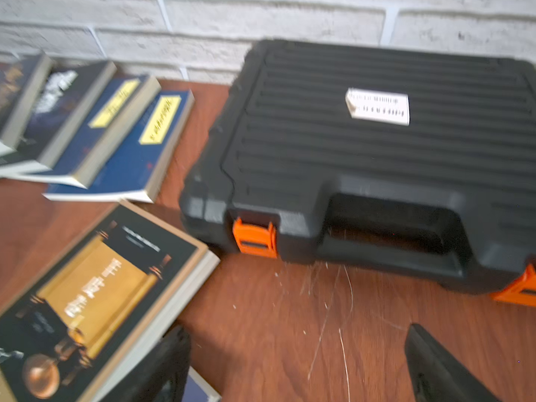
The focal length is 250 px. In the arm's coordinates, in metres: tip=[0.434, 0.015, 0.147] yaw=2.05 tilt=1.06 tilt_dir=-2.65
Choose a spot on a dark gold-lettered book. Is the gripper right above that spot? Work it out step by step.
Dark gold-lettered book: at (53, 353)
Going straight down, the gripper lands at: (308, 364)
Gap right in the picture ~ -0.199 m
Gap up in the picture ~ 0.004 m
Picture right, in the arm's axes = (cos(yaw), sin(yaw)) = (cos(2.05), sin(2.05)) = (-0.461, 0.887)
Picture up, in the arm's axes = (-sin(yaw), cos(yaw)) = (-0.887, -0.461)
Move = gap right * picture right + gap up * picture up = -0.199 * (-0.461, 0.887) + 0.004 * (-0.887, -0.461) = (0.088, -0.178) m
New position = tip + move = (0.434, 0.015) + (0.088, -0.178) = (0.522, -0.163) m
Distance to move = sqrt(0.088**2 + (-0.178)**2) = 0.199 m
Lined up (within 0.02 m)? 0.199 >= 0.02, so no
